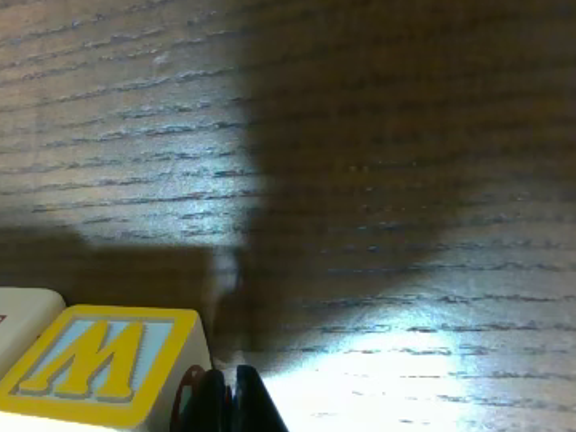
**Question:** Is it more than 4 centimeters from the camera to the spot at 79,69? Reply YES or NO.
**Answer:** YES.

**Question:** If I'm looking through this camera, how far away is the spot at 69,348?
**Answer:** 9.0 centimeters.

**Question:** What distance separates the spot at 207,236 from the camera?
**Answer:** 9.3 centimeters.

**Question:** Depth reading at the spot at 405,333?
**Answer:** 9.4 centimeters.

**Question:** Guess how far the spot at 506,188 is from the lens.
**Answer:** 8.1 centimeters.

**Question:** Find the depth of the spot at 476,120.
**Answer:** 7.8 centimeters.

